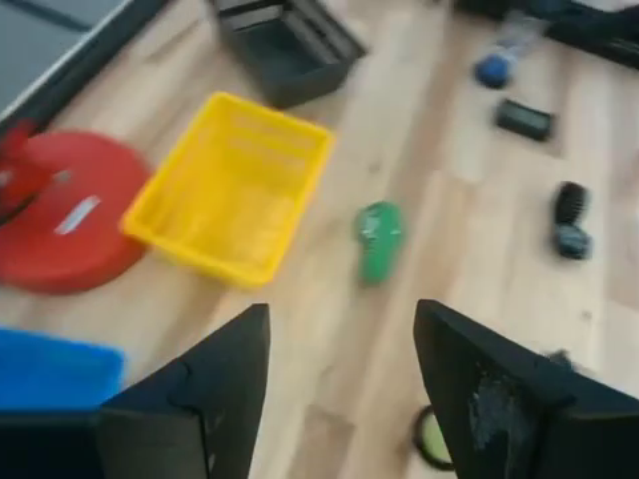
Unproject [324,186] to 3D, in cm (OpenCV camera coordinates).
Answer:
(0.4, -5.0, 41.1)

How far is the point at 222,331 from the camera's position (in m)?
0.085

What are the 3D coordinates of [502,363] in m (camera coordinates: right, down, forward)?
(0.030, 0.021, 0.071)

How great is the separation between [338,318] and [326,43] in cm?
30.2

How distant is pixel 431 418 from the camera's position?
1.032ft

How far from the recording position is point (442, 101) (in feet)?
1.611

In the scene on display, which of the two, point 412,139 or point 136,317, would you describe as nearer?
point 136,317

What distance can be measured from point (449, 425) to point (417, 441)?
0.251m

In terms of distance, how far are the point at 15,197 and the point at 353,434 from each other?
0.295 m

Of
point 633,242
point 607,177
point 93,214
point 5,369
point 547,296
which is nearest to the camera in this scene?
point 5,369

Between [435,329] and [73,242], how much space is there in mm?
309

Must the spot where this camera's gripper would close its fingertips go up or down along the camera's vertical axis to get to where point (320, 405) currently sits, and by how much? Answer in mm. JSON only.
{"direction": "down", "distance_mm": 102}

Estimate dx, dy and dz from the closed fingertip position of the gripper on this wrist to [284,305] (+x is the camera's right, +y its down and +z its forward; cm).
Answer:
(-3.6, 3.3, 23.9)

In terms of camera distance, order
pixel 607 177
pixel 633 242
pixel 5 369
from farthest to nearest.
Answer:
pixel 607 177 > pixel 633 242 > pixel 5 369

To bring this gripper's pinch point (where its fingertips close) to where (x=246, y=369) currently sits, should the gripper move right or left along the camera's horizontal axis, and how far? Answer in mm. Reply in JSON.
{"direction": "left", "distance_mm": 20}

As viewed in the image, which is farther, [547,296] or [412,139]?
[412,139]

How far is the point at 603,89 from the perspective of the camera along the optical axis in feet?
1.782

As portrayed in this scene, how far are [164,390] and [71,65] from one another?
46.7cm

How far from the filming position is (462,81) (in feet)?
1.682

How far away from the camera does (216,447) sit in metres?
0.062

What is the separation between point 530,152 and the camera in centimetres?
47.2

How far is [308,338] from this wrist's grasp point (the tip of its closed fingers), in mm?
237

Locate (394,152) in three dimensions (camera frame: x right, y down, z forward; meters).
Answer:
(0.077, -0.089, 0.445)

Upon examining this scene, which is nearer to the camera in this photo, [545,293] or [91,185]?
[91,185]

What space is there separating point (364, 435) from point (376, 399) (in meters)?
0.027

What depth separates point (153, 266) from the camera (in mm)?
347

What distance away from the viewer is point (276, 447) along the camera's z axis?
29.8 centimetres
